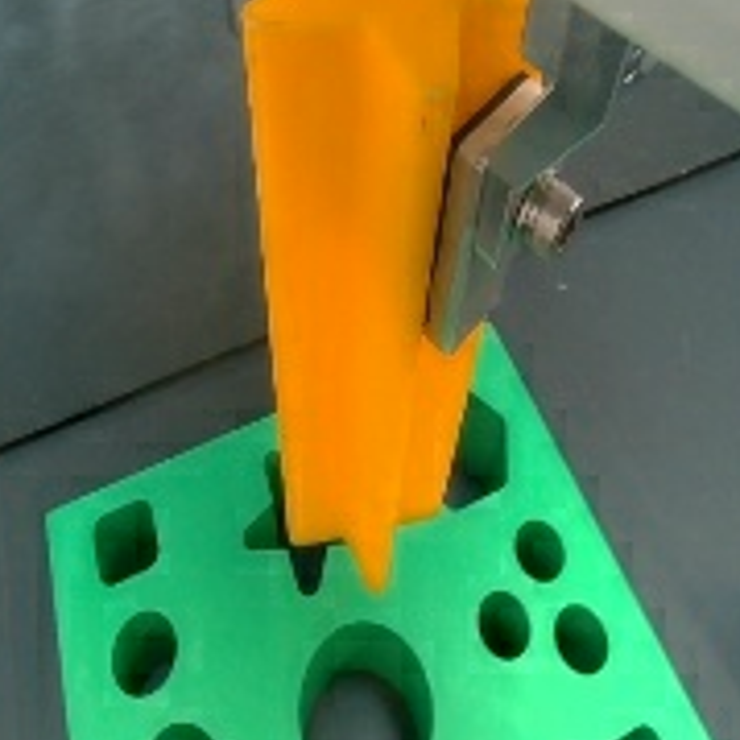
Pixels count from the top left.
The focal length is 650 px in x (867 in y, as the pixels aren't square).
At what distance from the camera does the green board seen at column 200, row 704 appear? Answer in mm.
250mm

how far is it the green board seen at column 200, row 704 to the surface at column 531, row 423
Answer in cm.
17.6cm

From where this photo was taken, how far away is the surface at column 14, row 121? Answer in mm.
322mm

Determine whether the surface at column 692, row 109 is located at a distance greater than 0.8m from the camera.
No

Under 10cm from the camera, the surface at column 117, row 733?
No

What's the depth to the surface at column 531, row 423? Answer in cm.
31.7cm

